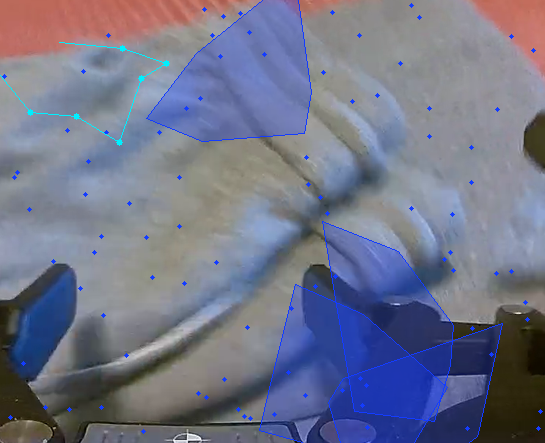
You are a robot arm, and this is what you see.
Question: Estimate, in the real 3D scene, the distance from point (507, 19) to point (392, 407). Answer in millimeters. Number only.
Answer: 377

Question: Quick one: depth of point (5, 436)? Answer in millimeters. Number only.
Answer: 61

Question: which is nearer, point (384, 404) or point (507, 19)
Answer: point (384, 404)

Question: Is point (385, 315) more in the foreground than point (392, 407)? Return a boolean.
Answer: false

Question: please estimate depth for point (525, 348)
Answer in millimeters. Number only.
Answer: 88

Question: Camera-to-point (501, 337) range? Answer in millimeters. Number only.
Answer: 90

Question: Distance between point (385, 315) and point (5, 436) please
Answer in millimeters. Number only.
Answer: 72

